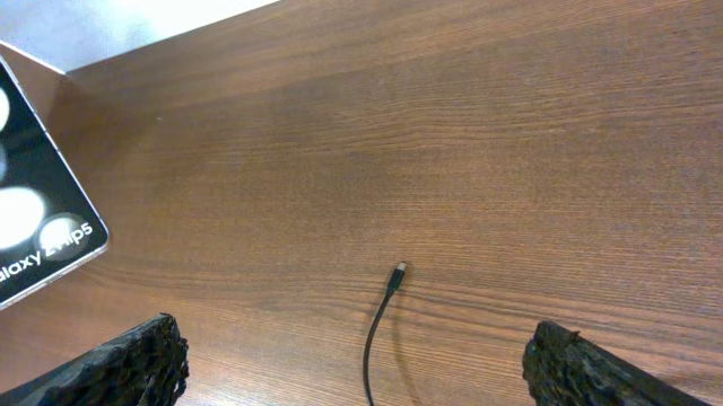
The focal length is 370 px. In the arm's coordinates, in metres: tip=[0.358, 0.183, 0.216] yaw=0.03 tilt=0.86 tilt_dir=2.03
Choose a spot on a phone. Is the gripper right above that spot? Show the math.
Phone: at (53, 231)
Where the gripper would land: (485, 332)
Error right in the picture: about -0.191 m
Error up in the picture: about 0.051 m
Picture right, in the arm's axes = (cos(yaw), sin(yaw)) = (cos(0.03), sin(0.03)) = (1.000, 0.030)
Picture up, in the arm's axes = (-sin(yaw), cos(yaw)) = (-0.030, 1.000)
Move = error right * picture right + error up * picture up = -0.191 * (1.000, 0.030) + 0.051 * (-0.030, 1.000) = (-0.193, 0.045) m
New position = tip + move = (0.358, 0.183) + (-0.193, 0.045) = (0.165, 0.228) m
Length of the move = sqrt((-0.193)^2 + 0.045^2) = 0.198 m
Lined up (within 0.02 m)? 0.198 >= 0.02, so no
